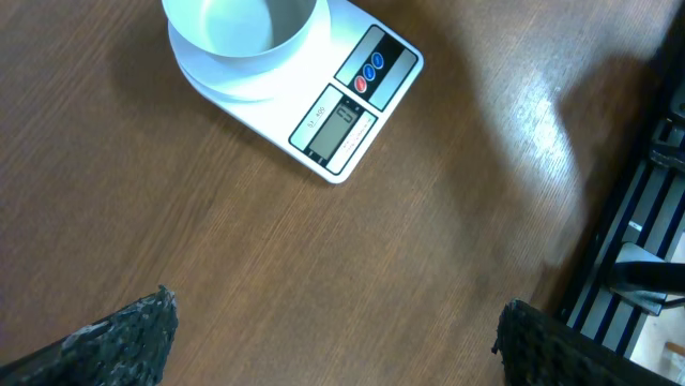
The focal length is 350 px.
So is the surface at (x=212, y=145) further from the camera than 79cm, would you say? Answer in JSON.
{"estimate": false}

Which is nearer in depth, the surface at (x=271, y=53) or the surface at (x=378, y=169)? Answer in JSON.
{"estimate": "surface at (x=271, y=53)"}

Checking: how far is the surface at (x=460, y=306) from my camera right now (centimetres)? Answer in JSON.
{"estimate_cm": 31.2}

How much distance separates the camera from the surface at (x=293, y=75) (centimetres)? Answer in JSON.
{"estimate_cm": 30.3}

For this image, determine the depth of the surface at (x=633, y=323). Report lengths in centimetres. Answer in JSON.
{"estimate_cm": 29.9}

Using depth, how far is the surface at (x=378, y=169) from the surface at (x=633, y=323) (centimetres)? Answer in JSON.
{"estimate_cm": 25.9}

